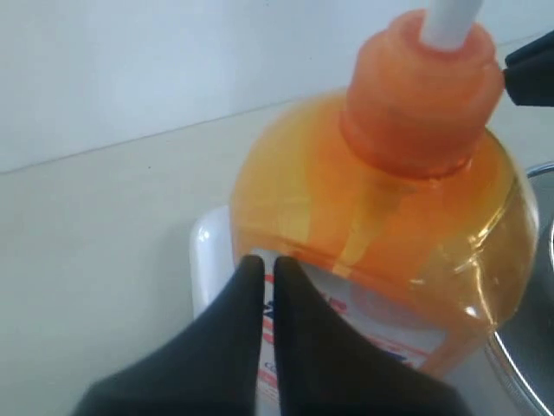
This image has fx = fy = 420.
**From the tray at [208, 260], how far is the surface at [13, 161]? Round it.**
0.20 m

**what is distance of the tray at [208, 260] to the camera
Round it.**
0.34 m

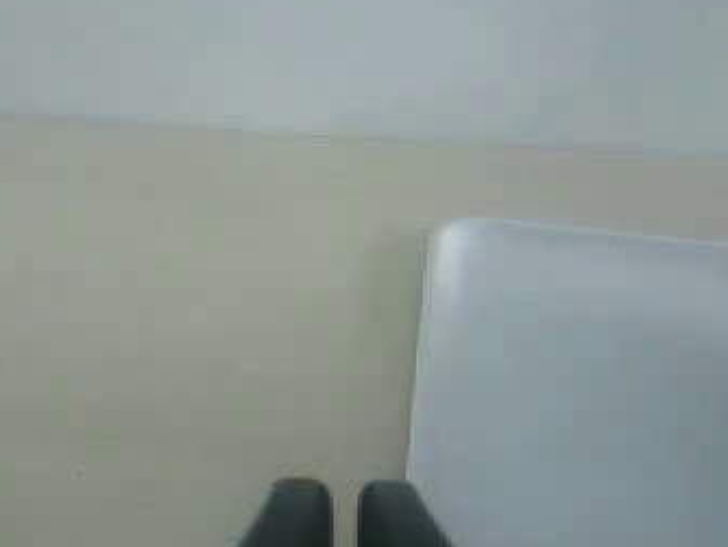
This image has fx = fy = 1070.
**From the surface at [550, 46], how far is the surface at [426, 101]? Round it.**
0.08 m

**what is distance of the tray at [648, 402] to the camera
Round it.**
0.46 m

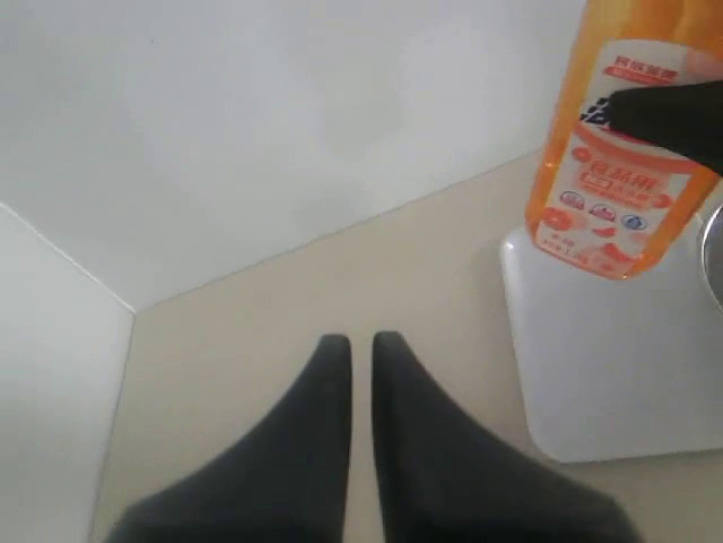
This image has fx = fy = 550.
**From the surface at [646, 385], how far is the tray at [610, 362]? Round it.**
0.03 m

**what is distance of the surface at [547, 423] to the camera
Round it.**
0.50 m

